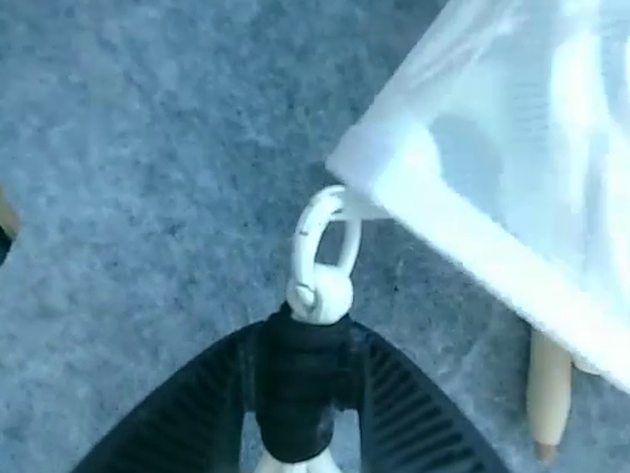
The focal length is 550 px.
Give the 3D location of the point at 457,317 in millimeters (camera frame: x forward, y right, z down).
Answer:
(150, 39, 22)

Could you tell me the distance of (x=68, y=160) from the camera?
0.494ft

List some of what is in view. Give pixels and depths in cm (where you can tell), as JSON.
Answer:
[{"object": "white ring", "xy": [321, 246]}, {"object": "pale pencil", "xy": [548, 399], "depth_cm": 14.4}, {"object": "grey carpeted worktop", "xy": [132, 159], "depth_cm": 15.0}, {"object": "translucent pouch", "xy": [561, 122], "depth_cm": 13.7}]

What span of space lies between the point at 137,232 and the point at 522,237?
0.102 m

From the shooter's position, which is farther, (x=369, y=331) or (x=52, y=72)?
(x=52, y=72)

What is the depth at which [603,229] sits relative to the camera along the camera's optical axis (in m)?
0.144

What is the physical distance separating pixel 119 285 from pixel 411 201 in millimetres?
82

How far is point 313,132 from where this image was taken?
147 millimetres

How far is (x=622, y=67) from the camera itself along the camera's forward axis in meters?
0.139

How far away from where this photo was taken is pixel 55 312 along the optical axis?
15.4cm

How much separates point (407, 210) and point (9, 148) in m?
0.107

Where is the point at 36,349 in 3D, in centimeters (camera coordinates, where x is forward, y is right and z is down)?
(15.5, -7.6, 3.1)

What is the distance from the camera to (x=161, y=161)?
0.491 feet

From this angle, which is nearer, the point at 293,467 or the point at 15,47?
the point at 293,467

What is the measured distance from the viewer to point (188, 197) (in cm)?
15.0

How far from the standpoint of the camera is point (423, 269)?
0.490ft

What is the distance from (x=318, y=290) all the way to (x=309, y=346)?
12 millimetres
